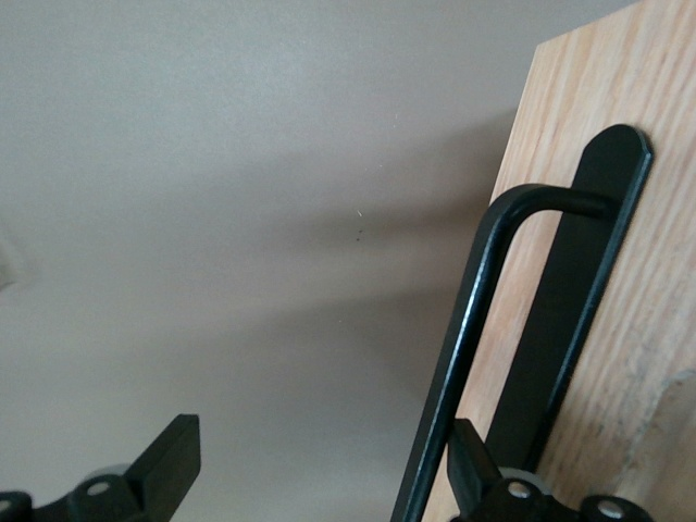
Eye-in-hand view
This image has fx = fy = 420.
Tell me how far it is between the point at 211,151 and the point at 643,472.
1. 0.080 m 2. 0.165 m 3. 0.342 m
3
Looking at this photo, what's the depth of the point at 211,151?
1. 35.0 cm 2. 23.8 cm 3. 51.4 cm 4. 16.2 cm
1
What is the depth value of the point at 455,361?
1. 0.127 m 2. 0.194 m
1
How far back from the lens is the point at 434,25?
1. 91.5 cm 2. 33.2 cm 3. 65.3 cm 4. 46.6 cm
2
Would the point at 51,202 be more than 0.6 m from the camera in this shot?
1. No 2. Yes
1
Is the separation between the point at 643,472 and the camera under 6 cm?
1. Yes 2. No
2
